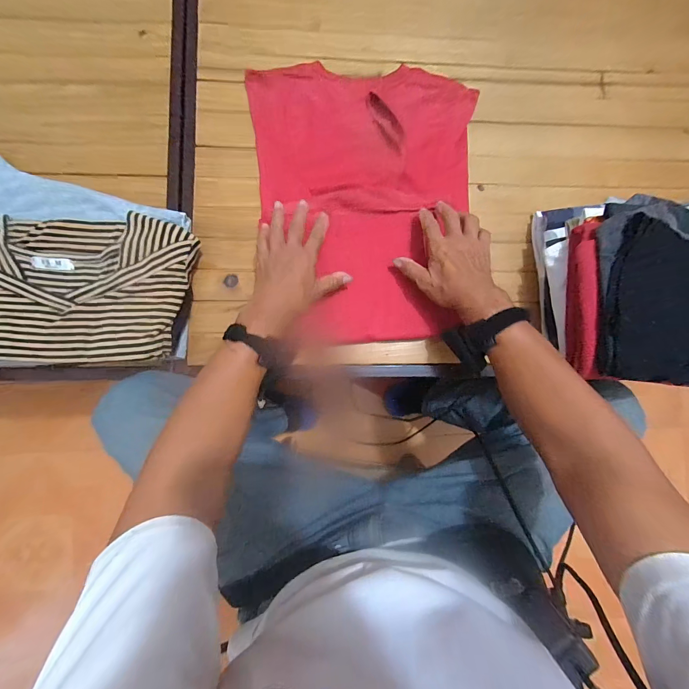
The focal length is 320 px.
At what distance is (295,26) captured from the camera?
542 mm

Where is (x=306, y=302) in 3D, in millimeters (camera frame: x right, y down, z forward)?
(-51, -56, 420)

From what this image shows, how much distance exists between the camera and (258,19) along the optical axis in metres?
0.54

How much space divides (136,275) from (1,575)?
1069 mm

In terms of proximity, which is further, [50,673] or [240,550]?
[240,550]

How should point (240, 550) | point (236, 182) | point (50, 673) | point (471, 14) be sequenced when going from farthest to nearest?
1. point (471, 14)
2. point (236, 182)
3. point (240, 550)
4. point (50, 673)

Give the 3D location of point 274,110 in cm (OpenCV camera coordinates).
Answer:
(-11.6, -38.5, 52.0)

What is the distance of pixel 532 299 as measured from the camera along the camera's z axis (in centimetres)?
52.9

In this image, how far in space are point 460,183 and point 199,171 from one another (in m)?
0.43

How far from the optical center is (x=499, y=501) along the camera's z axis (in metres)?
0.44

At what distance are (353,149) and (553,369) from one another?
0.44 m

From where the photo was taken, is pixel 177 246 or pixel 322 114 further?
pixel 322 114

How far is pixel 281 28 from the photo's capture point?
53.8cm

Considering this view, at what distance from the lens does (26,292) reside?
43.9 centimetres

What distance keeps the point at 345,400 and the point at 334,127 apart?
0.66 meters

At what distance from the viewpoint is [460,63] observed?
584 mm

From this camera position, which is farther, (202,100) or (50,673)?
(202,100)

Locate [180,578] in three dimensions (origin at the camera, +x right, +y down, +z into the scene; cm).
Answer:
(-11.3, 16.1, 21.8)

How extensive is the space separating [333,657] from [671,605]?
0.23m

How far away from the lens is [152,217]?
0.45 metres

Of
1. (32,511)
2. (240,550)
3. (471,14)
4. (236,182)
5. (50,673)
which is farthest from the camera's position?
(32,511)

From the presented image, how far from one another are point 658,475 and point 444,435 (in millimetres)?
592

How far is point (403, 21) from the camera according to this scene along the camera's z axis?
0.56 meters
